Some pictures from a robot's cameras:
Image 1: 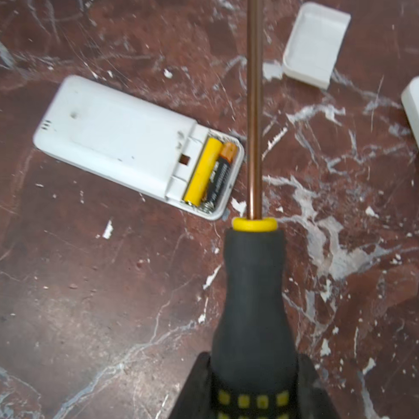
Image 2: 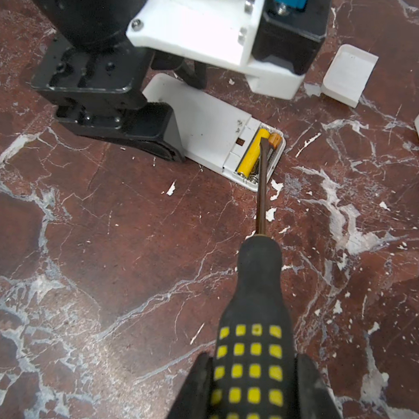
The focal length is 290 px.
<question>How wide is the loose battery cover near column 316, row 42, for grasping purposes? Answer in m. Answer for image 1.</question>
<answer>approximately 0.039 m</answer>
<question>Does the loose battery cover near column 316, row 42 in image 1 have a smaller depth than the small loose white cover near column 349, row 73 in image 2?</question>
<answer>yes</answer>
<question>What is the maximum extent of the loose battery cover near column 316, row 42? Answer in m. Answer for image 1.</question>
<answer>approximately 0.059 m</answer>
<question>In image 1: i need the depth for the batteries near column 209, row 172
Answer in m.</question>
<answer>approximately 0.188 m</answer>
